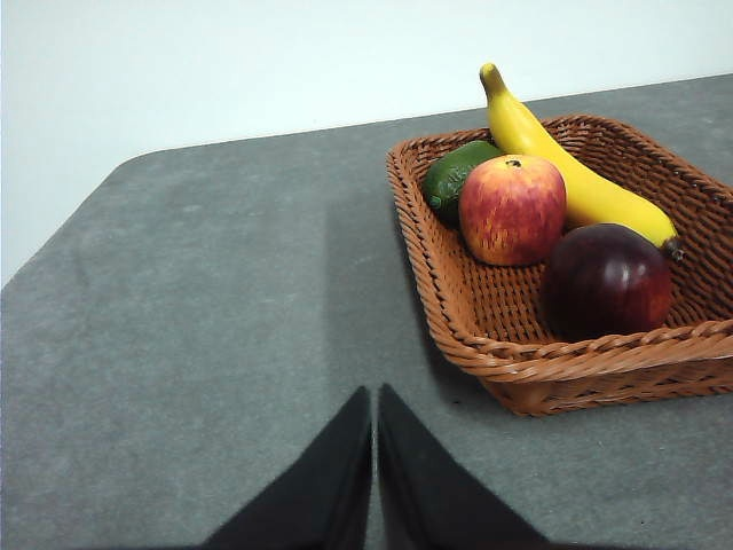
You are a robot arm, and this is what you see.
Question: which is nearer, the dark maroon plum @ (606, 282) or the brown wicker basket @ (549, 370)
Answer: the brown wicker basket

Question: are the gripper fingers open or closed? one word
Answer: closed

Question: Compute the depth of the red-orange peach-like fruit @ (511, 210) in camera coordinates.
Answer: 32.0 cm

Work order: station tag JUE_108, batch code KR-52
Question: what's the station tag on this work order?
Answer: JUE_108

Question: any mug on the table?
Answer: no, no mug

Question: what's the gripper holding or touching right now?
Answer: The gripper isn't holding anything.

